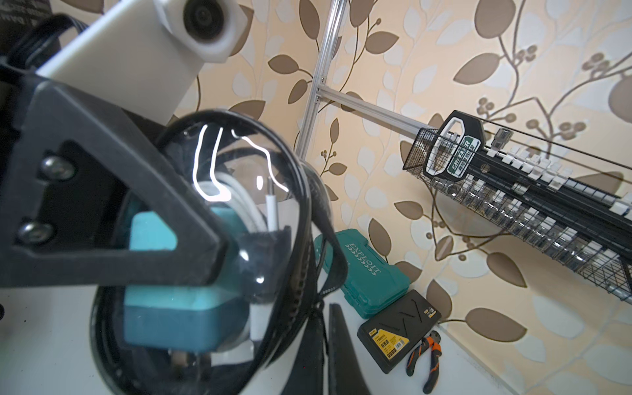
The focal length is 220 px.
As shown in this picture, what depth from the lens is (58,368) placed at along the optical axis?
311mm

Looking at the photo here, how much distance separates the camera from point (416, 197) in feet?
2.043

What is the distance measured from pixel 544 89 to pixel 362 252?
1.734 ft

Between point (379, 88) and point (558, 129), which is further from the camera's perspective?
point (379, 88)

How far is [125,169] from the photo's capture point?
2.77 inches

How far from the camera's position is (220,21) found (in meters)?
0.114

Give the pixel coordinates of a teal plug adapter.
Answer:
(181,317)

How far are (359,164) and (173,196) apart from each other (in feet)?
2.321

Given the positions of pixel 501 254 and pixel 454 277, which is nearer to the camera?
pixel 501 254

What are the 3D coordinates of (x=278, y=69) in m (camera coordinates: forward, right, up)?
(0.696, -0.132, 0.363)

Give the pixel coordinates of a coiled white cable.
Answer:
[249,207]

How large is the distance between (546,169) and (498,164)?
0.059 meters

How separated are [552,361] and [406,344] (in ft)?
0.972

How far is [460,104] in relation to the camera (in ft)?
1.757

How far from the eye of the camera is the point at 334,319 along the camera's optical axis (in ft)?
0.274

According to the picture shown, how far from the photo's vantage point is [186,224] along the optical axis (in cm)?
6.7

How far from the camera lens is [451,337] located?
0.562 metres

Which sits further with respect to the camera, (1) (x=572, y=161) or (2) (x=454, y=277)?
(2) (x=454, y=277)

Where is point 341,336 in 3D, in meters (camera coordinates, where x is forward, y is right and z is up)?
(0.075, 0.007, -0.045)
